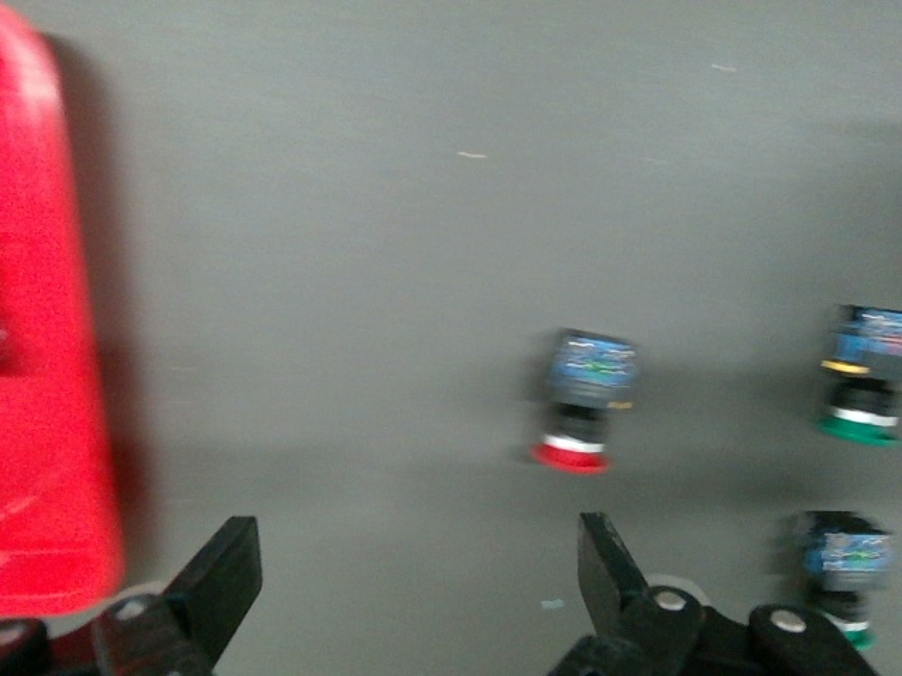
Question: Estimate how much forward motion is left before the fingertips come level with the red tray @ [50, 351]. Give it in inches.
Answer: 6.1 inches.

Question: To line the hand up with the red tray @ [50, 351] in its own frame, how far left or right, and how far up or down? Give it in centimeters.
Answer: Left by 22.6 centimeters, then up by 4.5 centimeters.

